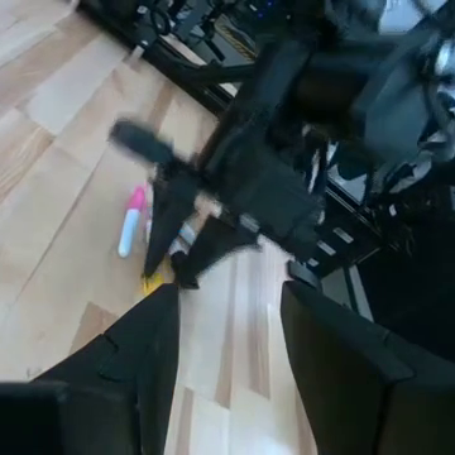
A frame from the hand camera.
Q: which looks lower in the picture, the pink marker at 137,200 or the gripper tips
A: The gripper tips.
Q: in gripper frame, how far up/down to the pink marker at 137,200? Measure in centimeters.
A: 5.1 cm down.
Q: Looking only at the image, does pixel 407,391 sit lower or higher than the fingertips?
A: Lower.
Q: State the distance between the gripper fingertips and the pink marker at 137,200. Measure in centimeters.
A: 29.7 cm.
